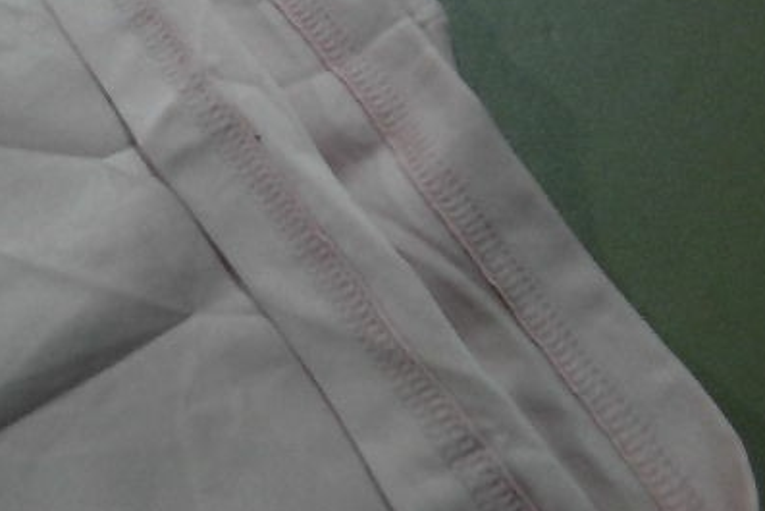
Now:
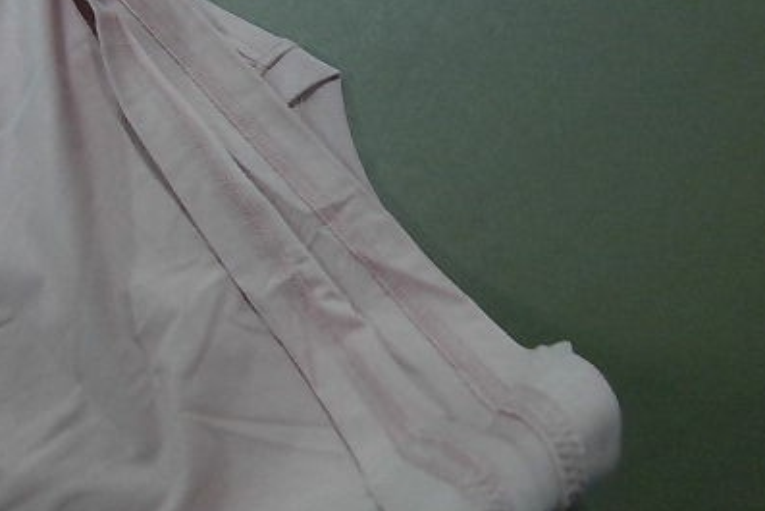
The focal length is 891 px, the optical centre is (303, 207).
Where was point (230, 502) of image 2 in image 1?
out of view
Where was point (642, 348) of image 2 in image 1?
out of view
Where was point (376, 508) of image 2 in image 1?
out of view
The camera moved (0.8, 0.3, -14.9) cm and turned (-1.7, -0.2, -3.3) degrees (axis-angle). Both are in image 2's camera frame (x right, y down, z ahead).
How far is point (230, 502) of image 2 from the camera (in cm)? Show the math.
In image 1: out of view, so can't triangulate
Estimated depth ≈ 30.5 cm
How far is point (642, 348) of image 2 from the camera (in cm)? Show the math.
In image 1: out of view, so can't triangulate
Estimated depth ≈ 30.7 cm
